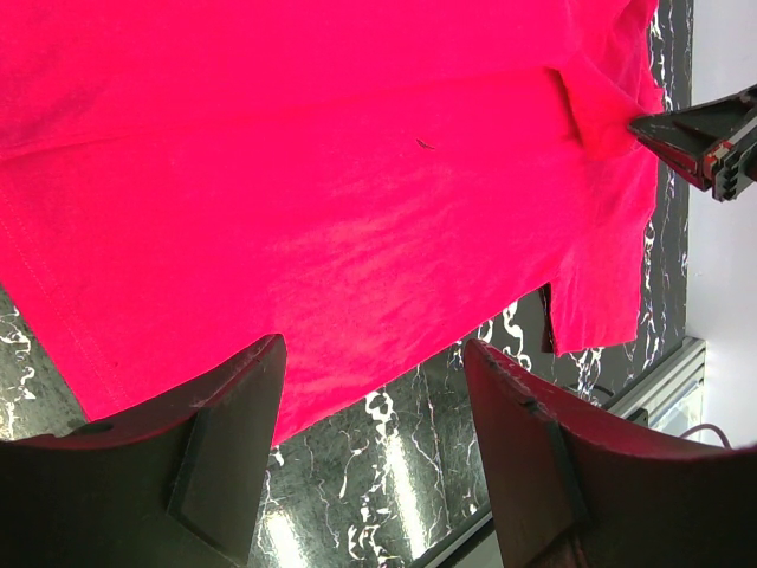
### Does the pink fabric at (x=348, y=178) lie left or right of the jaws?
left

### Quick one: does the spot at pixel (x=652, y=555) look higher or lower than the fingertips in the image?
lower

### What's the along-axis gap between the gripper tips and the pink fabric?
7.5 inches

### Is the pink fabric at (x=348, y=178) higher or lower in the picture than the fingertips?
higher

